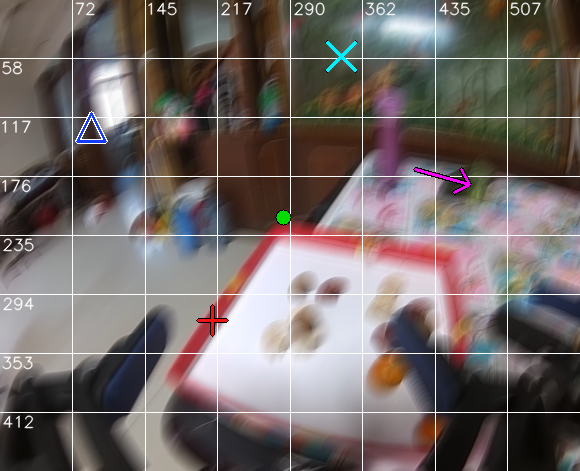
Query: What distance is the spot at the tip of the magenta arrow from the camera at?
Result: 0.5m
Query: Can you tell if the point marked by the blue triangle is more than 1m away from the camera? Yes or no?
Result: yes
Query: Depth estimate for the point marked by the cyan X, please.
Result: 1.2m
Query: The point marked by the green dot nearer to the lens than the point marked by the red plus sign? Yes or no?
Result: no
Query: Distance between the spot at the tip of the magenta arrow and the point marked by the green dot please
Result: 1.4m
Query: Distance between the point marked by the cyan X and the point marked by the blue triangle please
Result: 3.1m
